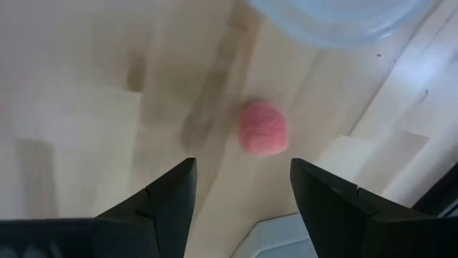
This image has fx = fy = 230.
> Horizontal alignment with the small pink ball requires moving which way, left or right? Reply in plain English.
I'm going with right.
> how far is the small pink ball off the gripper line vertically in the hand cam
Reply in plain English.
Nudge it 0.8 cm up.
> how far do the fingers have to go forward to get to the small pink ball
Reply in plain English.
About 3.0 cm along the axis.
